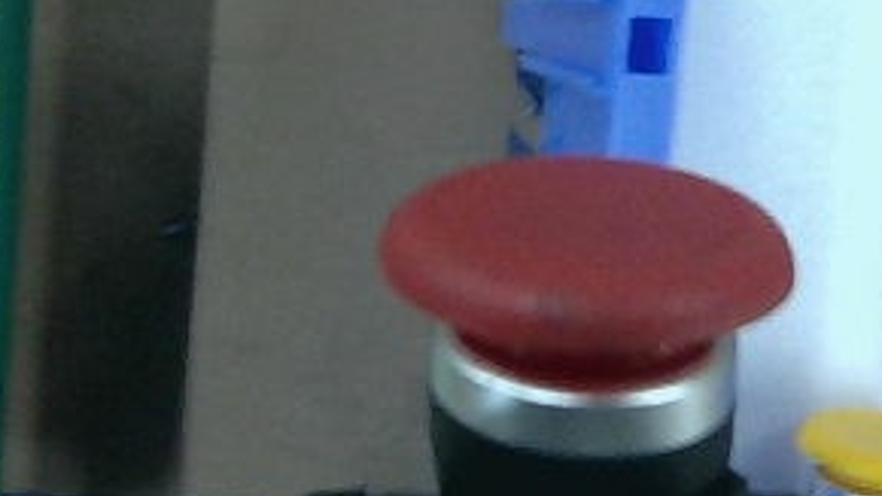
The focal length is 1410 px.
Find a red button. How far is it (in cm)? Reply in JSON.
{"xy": [585, 272], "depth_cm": 12.9}
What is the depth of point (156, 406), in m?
0.381
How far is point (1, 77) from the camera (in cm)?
30.9
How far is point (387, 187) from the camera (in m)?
0.384
